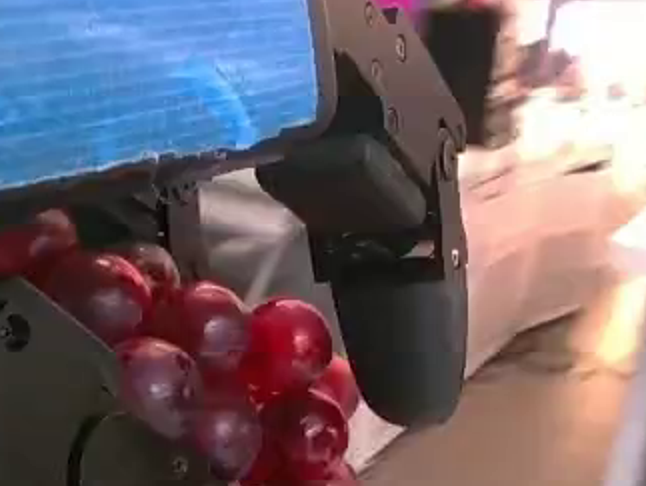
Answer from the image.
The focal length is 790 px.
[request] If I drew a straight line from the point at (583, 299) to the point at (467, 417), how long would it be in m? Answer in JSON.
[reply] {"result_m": 1.39}
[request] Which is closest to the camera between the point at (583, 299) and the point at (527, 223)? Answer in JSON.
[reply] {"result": "point at (527, 223)"}
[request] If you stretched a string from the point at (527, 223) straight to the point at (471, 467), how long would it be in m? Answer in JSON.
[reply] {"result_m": 0.98}
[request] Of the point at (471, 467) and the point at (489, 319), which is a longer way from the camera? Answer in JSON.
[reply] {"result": "point at (489, 319)"}
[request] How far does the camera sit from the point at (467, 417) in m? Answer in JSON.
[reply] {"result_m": 2.40}
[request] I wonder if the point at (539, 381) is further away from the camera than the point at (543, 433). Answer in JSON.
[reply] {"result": true}
